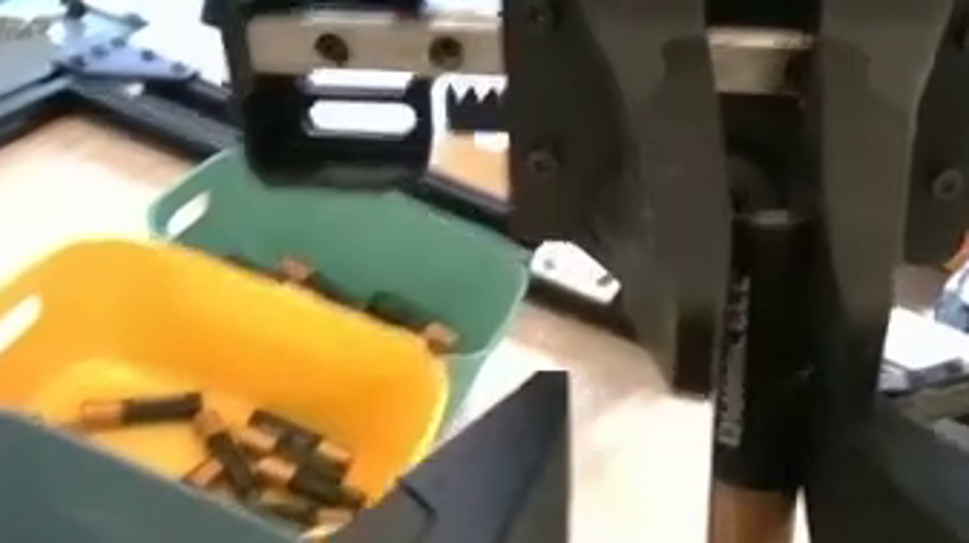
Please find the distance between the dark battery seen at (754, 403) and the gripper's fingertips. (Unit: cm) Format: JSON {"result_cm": 1.5}
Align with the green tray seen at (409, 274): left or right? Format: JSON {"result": "left"}
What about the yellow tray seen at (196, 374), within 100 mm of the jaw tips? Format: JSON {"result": false}
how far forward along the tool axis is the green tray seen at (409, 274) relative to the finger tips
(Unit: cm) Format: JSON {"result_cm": 33.3}
